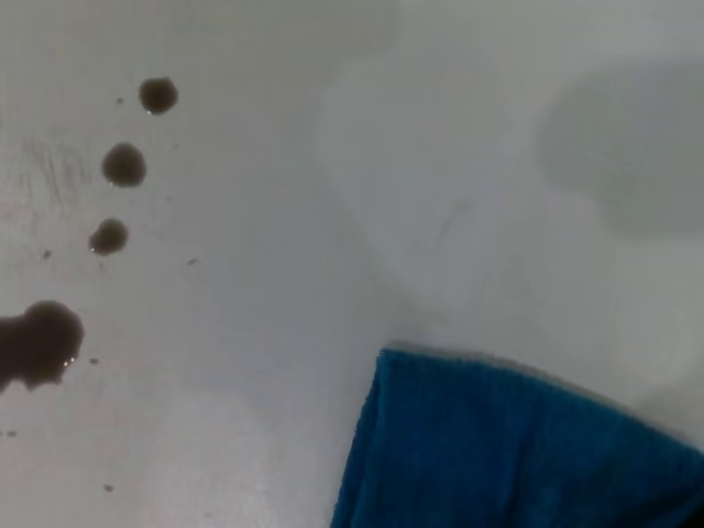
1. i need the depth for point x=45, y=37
It's roughly 22 centimetres from the lens.
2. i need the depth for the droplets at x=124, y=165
It's roughly 22 centimetres from the lens.
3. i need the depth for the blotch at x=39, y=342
It's roughly 21 centimetres from the lens.
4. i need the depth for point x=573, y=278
It's roughly 21 centimetres from the lens.
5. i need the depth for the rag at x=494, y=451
It's roughly 20 centimetres from the lens.
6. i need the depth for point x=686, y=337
It's roughly 20 centimetres from the lens.
